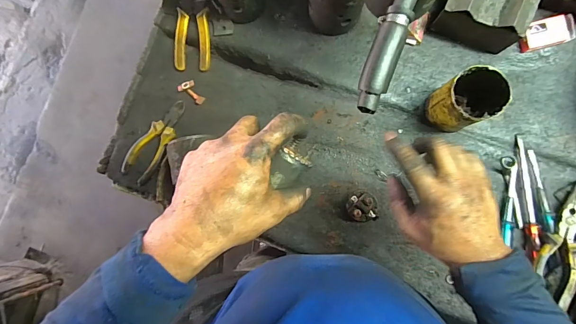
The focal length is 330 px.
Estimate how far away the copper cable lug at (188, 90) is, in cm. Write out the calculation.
Edge pixels: (184, 82), (199, 105)
Real size across the view ≈ 4.9 cm
Size in the image = √((199 - 184)² + (105 - 82)²) = 27 px
Depth = focal length · real size / size in the image = 330 · 4.9 / 27 = 59.9 cm
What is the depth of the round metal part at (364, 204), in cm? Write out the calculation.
Edge pixels: (345, 205), (377, 205)
Real size across the view ≈ 5.2 cm
Size in the image = 377 - 345 = 32 px
Depth = focal length · real size / size in the image = 330 · 5.2 / 32 = 53.6 cm
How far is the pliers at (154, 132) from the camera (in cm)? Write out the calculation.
Edge pixels: (185, 106), (140, 179)
Real size across the view ≈ 14.8 cm
Size in the image = √((185 - 140)² + (179 - 106)²) = 86 px
Depth = focal length · real size / size in the image = 330 · 14.8 / 86 = 56.8 cm
